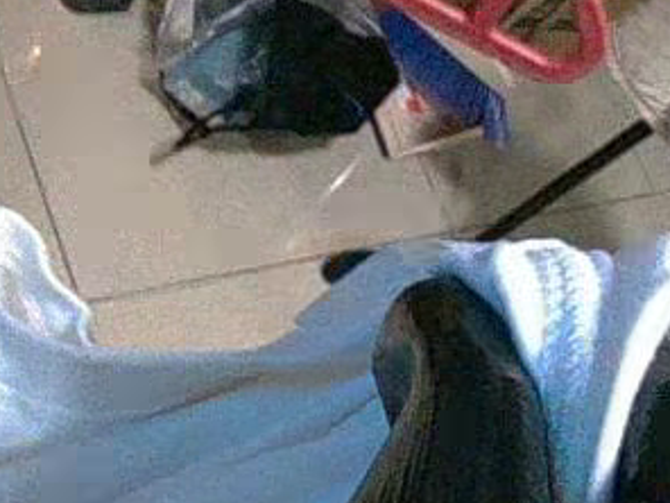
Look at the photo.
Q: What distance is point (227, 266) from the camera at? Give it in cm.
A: The depth is 109.3 cm.
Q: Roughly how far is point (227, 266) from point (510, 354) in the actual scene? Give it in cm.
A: Roughly 102.7 cm.
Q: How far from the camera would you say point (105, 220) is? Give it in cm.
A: Depth: 105.0 cm.
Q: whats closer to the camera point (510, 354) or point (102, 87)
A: Closer: point (510, 354)
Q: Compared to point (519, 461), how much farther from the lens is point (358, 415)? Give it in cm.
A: About 6.0 cm.
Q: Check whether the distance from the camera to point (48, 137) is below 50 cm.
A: no
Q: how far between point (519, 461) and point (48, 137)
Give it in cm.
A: Roughly 105.9 cm.
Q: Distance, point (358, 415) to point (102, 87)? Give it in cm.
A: I get 105.8 cm.
